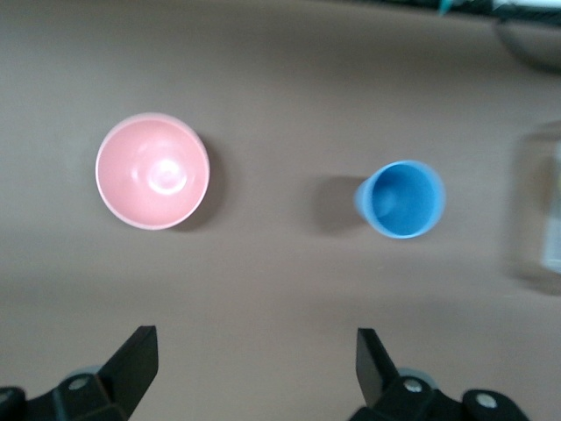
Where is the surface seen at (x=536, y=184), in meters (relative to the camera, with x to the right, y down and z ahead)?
(0.357, -0.039, 0.474)

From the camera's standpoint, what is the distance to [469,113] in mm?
466

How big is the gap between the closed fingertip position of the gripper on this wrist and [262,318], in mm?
322

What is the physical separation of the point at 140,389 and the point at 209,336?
0.359 metres

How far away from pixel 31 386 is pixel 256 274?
351mm

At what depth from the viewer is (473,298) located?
1.573ft

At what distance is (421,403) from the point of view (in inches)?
3.78

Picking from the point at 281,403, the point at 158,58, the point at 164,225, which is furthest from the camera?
the point at 281,403

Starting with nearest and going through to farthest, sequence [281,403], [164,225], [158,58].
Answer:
[164,225], [158,58], [281,403]

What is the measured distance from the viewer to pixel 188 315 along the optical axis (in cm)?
47.0

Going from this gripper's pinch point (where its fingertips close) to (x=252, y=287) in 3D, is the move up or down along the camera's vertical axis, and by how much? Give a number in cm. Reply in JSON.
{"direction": "down", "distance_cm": 4.4}

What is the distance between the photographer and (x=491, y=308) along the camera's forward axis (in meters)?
0.481

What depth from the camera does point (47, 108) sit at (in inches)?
17.72

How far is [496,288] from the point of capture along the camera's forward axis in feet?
1.574

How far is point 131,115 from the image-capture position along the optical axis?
0.454 m

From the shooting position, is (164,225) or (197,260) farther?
(197,260)

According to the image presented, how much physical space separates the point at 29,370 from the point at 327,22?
0.630m

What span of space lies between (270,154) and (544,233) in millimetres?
403

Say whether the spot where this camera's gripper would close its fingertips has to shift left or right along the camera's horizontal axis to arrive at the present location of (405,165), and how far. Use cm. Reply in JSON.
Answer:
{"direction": "right", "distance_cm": 14.4}

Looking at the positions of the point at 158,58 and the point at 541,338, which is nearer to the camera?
the point at 158,58

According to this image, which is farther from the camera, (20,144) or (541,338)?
(541,338)

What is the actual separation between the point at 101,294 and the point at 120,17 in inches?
14.72

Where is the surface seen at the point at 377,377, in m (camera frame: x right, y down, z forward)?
(0.032, 0.057, 0.115)

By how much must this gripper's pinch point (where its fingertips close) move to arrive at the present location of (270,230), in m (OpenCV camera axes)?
(-0.006, -0.035, 0.303)

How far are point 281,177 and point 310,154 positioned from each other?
50 millimetres

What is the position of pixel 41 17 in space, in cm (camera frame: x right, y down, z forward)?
(-31.8, -25.6, 44.4)

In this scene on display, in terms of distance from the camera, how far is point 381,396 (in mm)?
100
